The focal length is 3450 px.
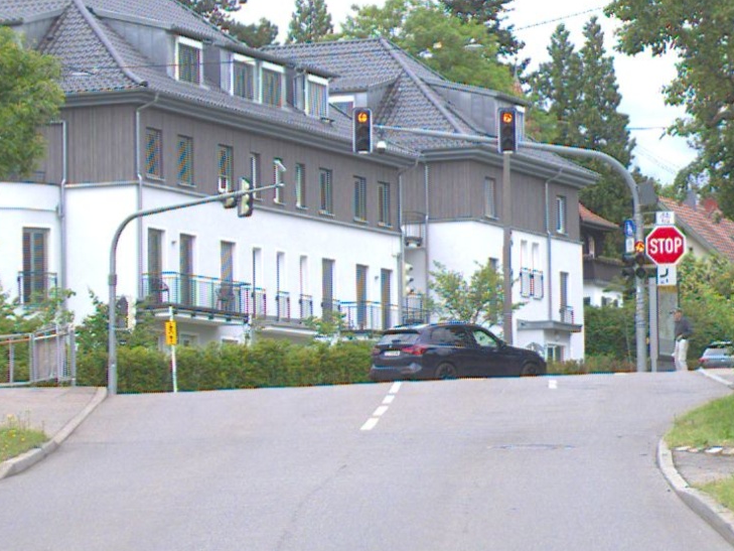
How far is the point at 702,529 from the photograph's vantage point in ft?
72.8

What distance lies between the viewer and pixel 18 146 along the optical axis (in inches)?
1336

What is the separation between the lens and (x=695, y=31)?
32565 millimetres

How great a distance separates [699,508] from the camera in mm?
24322

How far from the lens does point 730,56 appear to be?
32.8m
